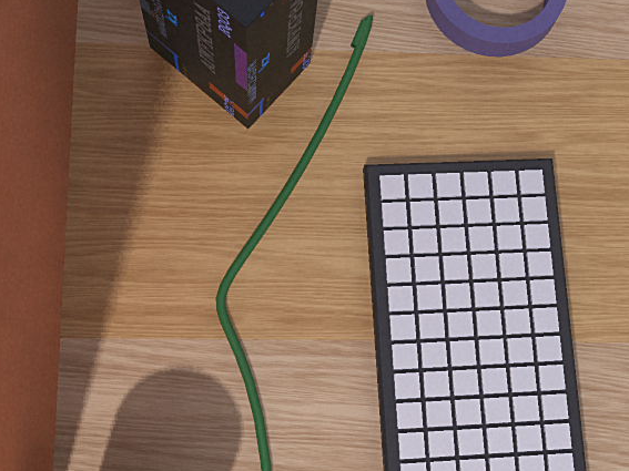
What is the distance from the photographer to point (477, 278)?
0.741 metres

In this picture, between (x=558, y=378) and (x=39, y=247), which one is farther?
(x=558, y=378)

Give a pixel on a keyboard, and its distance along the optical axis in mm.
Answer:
[474,346], 729 mm

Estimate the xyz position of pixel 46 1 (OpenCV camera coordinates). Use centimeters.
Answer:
(-15.8, -13.8, 67.5)

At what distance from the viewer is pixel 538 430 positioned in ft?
2.354

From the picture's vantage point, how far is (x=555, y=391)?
0.727m

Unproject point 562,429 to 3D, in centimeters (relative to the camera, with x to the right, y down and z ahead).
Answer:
(16.0, 12.5, 71.8)

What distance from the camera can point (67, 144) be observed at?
2.471 feet

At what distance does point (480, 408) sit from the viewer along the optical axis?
722 mm

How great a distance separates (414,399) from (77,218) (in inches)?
9.90

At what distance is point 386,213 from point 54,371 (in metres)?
0.235

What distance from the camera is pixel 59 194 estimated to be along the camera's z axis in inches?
28.58

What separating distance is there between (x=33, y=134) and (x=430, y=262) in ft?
0.867

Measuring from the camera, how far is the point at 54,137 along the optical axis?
2.325 ft

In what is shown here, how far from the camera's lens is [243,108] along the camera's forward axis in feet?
2.432

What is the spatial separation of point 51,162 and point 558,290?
33.6 centimetres
